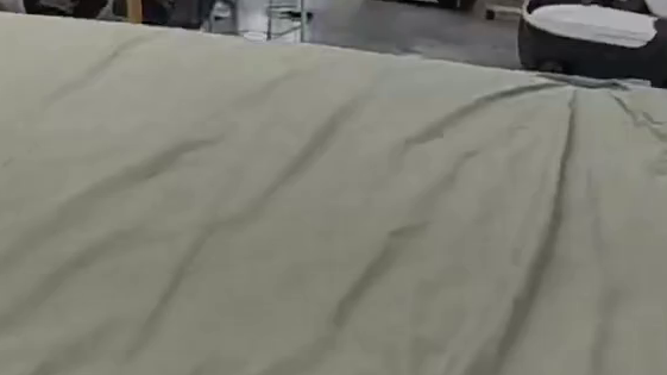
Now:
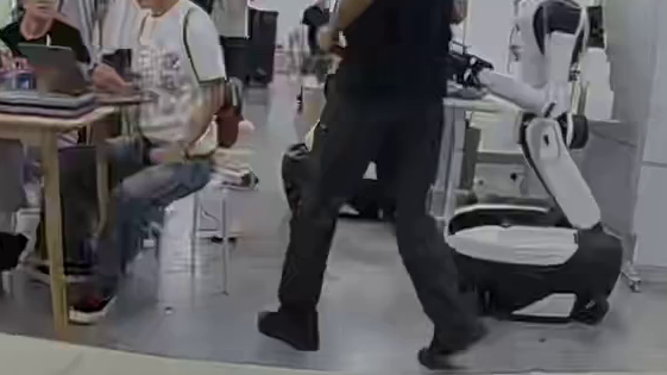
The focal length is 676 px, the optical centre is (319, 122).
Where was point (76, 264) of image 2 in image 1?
[154, 13]
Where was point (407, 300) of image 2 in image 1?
hidden
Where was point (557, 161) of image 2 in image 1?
out of view
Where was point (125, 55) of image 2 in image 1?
out of view
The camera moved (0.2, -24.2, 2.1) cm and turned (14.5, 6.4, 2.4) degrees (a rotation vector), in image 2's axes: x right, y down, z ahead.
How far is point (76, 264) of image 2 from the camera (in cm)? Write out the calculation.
Same point in image 1: (154, 13)
Lens distortion: too large to triangulate
Estimated depth ~ 221.7 cm
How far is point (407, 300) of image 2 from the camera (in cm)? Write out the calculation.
Same point in image 1: hidden, so can't triangulate
Estimated depth ~ 264.3 cm
